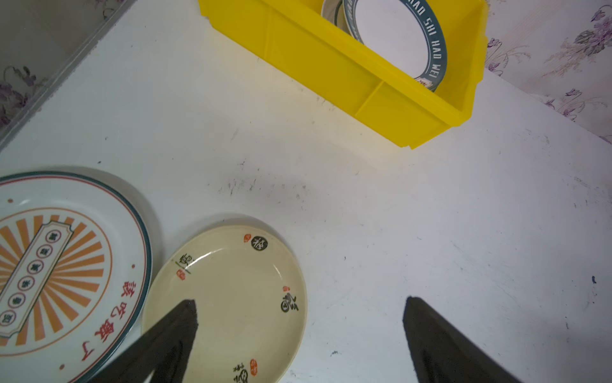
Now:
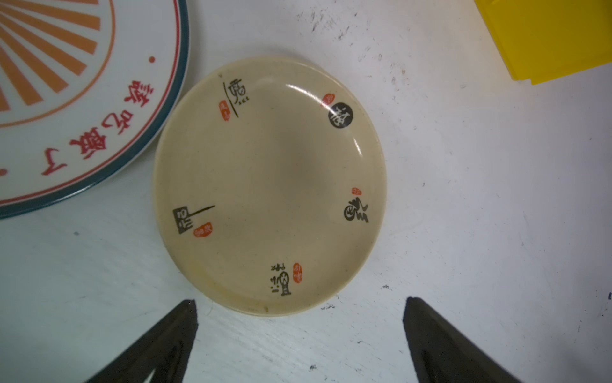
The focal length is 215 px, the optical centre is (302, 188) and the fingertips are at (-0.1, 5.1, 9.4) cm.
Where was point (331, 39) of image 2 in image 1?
[245, 192]
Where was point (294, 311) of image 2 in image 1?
out of view
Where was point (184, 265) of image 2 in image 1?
out of view
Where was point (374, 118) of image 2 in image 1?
[289, 228]
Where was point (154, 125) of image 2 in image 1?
[138, 306]
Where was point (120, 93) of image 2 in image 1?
[118, 293]
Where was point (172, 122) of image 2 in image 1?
[149, 299]
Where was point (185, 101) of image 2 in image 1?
[155, 283]
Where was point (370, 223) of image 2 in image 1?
[299, 310]
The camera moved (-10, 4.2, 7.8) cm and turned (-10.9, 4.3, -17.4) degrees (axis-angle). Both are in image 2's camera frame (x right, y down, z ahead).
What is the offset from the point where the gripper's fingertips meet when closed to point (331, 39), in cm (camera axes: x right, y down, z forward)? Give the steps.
Same point in image 1: (245, 192)
Lens distortion: small
Without the rotation = (245, 192) rotated by (10.9, -4.3, 17.4) degrees = (234, 130)
Parallax in x = 234 − 331 = -97 px
Pixels from centre = 234 − 302 = -68 px
Depth = (focal length × move right − pixels from centre × move ahead) ÷ parallax = (215 × (-10) − (-68) × 7.8) ÷ (-97) = (-2150 − (-530.4)) ÷ (-97) = -1619.6 ÷ (-97) = 16.7 cm
Right of the camera ≈ 2.3 cm
Down from the camera ≈ -10.9 cm
From the fingertips = (right, down, depth) − fingertips = (2.3, -10.9, 16.7) − (-0.1, 5.1, 9.4) = (2.4, -16.0, 7.3) cm
Between the fingers? no
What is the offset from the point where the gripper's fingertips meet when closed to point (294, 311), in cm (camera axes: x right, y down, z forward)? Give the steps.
Same point in image 1: out of view, so can't triangulate
Depth ≈ 13.7 cm
Right of the camera ≈ -0.5 cm
Down from the camera ≈ 7.3 cm
From the fingertips = (right, down, depth) − fingertips = (-0.5, 7.3, 13.7) − (-0.1, 5.1, 9.4) = (-0.4, 2.2, 4.3) cm
Between the fingers? no
